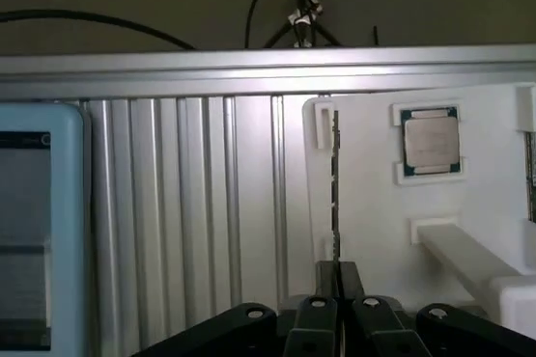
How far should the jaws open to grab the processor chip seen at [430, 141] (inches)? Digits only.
1.8
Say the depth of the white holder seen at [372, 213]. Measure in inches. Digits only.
12.3
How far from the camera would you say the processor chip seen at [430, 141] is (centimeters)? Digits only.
29.7
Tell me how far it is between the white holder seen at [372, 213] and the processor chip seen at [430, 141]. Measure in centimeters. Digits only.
7.5
